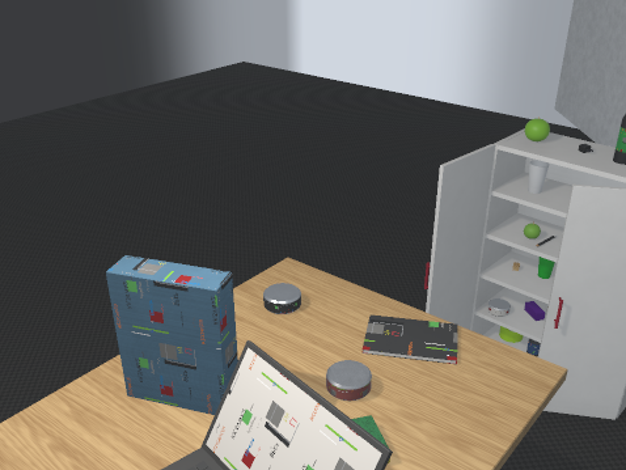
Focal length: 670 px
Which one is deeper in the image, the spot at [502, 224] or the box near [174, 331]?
Of the box near [174, 331] and the spot at [502, 224], the more remote from the camera is the spot at [502, 224].
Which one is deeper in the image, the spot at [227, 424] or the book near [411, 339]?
Of the book near [411, 339] and the spot at [227, 424], the more remote from the camera is the book near [411, 339].
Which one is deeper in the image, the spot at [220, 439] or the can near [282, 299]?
Of the can near [282, 299] and the spot at [220, 439], the more remote from the camera is the can near [282, 299].
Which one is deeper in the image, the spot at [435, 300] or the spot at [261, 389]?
Of the spot at [261, 389] and the spot at [435, 300], the more remote from the camera is the spot at [435, 300].
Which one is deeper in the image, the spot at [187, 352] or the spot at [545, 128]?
Of the spot at [545, 128] and the spot at [187, 352], the more remote from the camera is the spot at [545, 128].
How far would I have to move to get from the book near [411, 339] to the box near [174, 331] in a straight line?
The direct distance between the book near [411, 339] and the box near [174, 331] works out to 51 centimetres.
